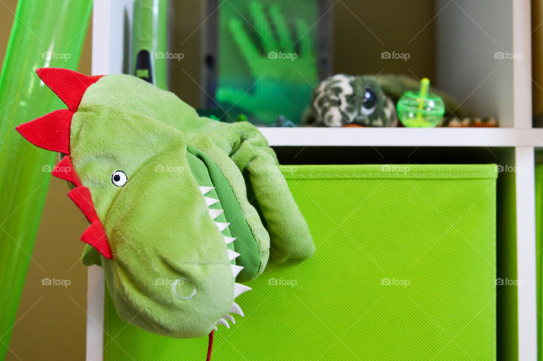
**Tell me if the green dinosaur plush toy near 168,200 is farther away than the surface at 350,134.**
No

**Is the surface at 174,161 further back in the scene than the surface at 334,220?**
No

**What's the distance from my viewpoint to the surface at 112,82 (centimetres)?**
50.6 centimetres

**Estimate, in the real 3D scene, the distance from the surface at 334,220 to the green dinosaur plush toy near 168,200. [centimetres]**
20.5 centimetres

